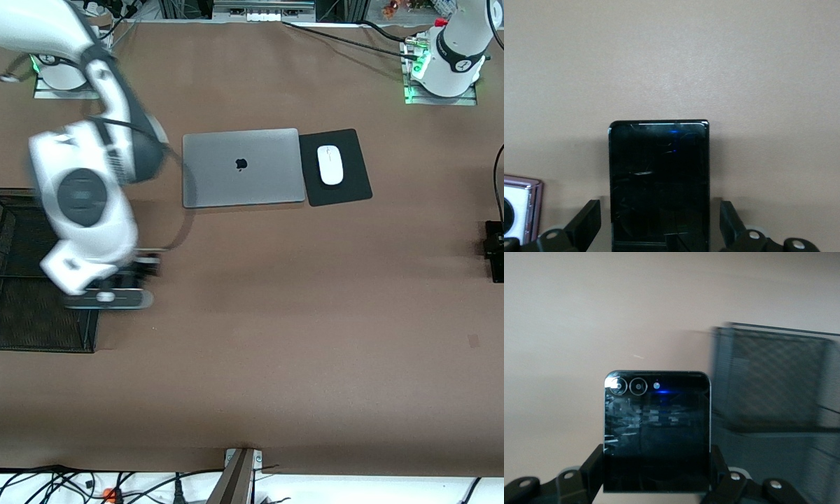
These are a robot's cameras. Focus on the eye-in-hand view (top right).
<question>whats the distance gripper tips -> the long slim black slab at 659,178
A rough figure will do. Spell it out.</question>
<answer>Four centimetres</answer>
